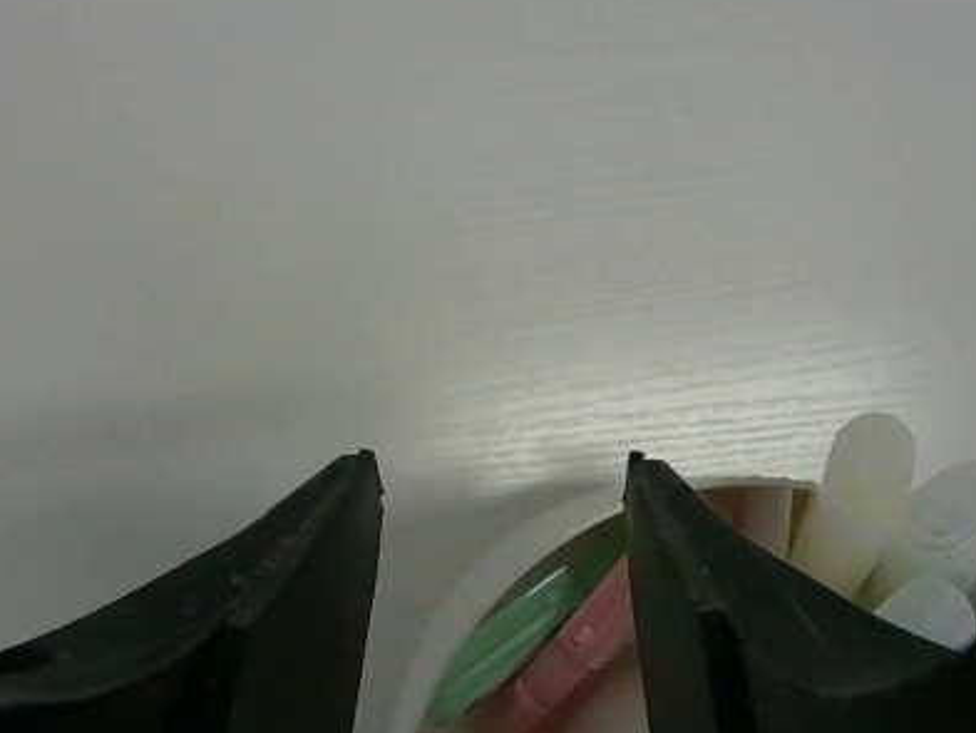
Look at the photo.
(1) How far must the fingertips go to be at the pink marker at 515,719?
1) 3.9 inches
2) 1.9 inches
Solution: 1
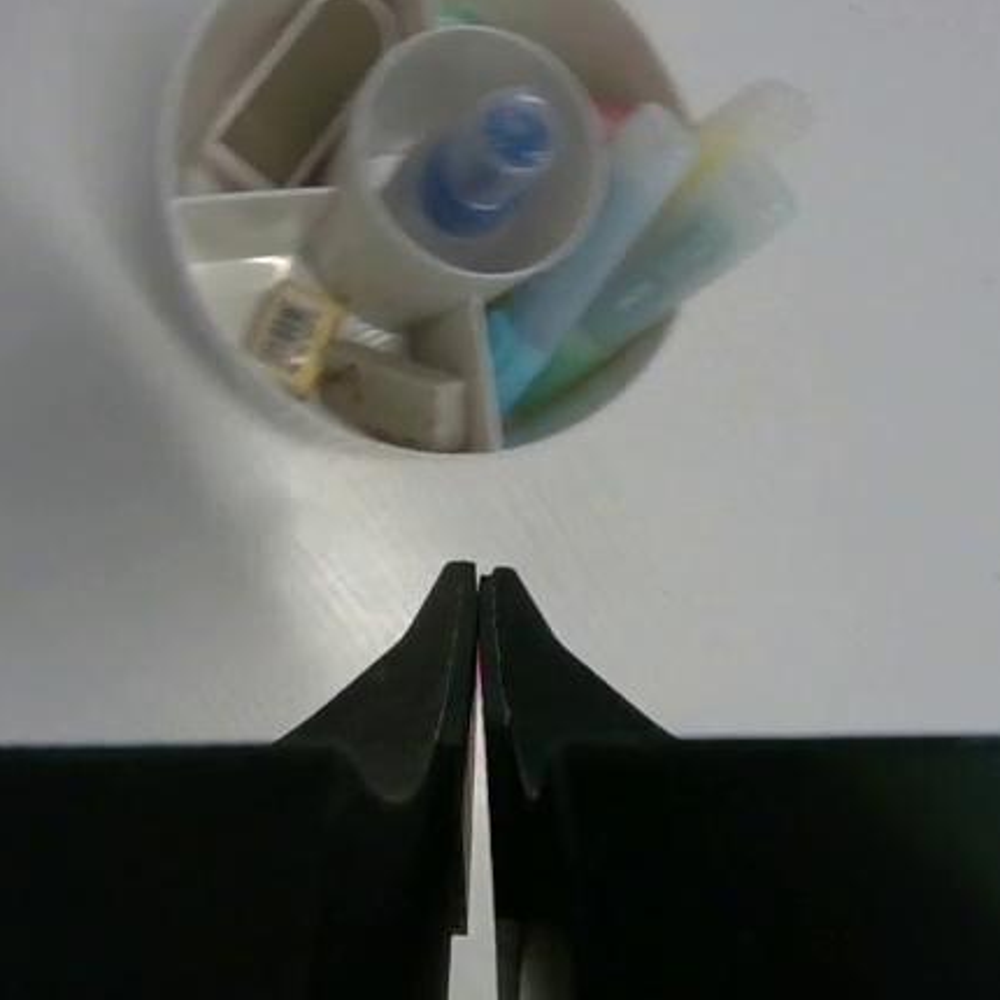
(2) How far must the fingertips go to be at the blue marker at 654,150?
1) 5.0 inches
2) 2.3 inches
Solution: 1
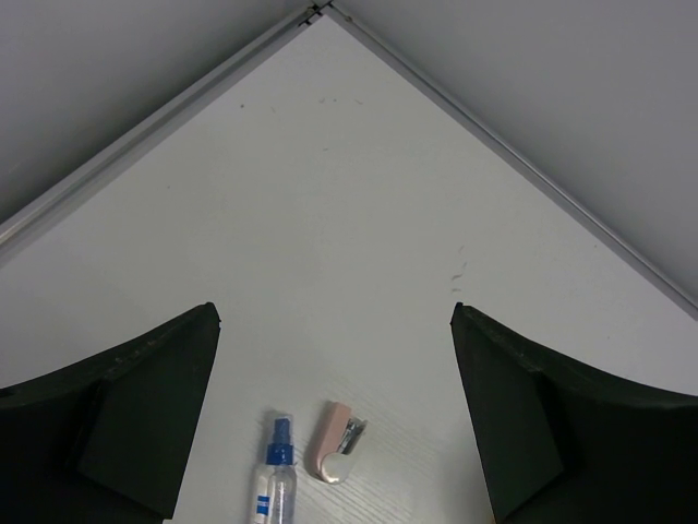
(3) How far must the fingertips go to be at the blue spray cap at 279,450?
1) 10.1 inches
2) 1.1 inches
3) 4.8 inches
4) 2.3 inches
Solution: 1
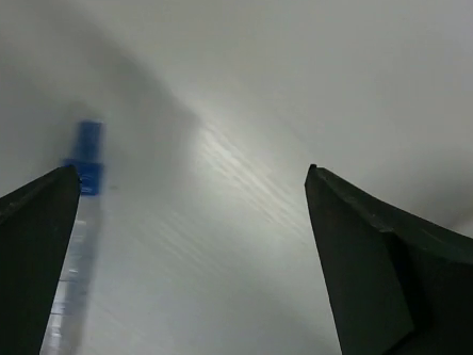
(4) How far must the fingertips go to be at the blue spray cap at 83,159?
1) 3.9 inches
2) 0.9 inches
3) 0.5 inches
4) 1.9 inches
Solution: 1
